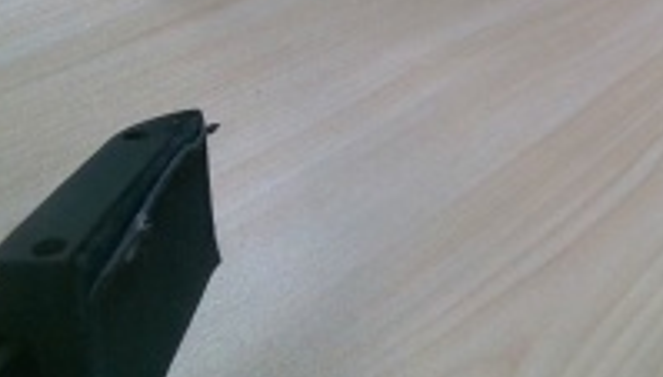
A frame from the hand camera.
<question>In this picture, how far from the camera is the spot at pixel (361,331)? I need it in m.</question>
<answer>Approx. 0.166 m.</answer>
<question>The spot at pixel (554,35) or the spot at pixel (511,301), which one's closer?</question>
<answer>The spot at pixel (511,301).</answer>
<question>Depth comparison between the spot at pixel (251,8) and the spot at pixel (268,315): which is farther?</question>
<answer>The spot at pixel (251,8).</answer>
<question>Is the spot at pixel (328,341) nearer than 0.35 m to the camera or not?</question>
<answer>Yes.</answer>
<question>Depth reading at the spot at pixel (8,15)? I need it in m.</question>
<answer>Approx. 0.185 m.</answer>
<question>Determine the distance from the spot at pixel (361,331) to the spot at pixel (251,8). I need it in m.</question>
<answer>Approx. 0.095 m.</answer>
